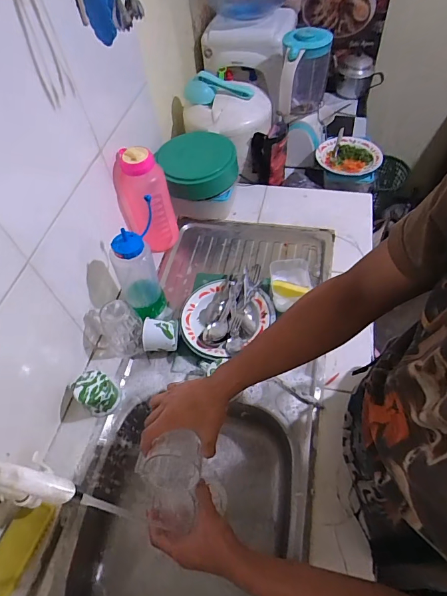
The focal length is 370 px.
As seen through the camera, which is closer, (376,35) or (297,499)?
(297,499)

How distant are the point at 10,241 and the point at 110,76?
84.1cm

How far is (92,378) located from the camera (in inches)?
28.83

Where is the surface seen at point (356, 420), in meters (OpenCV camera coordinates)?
(0.204, 0.188, 0.571)

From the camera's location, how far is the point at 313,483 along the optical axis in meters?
0.658

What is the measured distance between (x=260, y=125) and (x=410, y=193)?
123.0cm

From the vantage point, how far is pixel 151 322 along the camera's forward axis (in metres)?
0.804

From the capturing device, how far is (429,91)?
1.807m

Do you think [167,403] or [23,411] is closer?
[167,403]

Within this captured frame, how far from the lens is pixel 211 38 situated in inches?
48.21

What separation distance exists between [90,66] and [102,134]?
27.4 cm

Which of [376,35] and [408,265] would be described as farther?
[376,35]

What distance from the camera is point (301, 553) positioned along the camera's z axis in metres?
0.600

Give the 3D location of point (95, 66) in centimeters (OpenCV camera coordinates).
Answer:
(-37.5, -67.9, 108.9)

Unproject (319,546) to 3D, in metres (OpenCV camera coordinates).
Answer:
(0.156, 0.405, 0.605)

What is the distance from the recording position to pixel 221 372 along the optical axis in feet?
1.770

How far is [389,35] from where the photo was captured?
151.8cm

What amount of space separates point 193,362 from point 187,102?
76.3 centimetres

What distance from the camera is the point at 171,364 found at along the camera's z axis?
808 mm

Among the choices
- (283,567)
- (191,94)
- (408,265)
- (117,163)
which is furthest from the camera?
(191,94)

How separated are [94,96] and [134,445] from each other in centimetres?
106.7

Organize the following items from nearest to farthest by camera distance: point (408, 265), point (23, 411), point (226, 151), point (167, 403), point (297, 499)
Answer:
point (408, 265), point (167, 403), point (297, 499), point (23, 411), point (226, 151)

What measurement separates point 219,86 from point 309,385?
85.6cm
